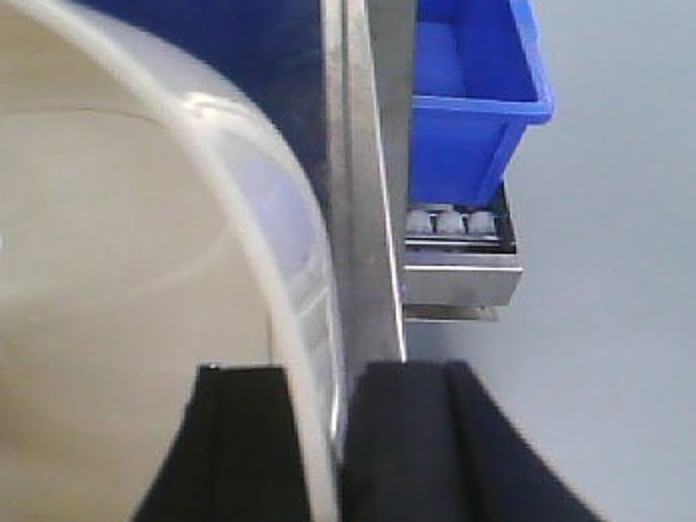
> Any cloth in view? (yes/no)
no
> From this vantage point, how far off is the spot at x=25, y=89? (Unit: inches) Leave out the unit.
6.6
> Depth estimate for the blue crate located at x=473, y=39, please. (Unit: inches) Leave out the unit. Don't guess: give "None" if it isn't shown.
47.7
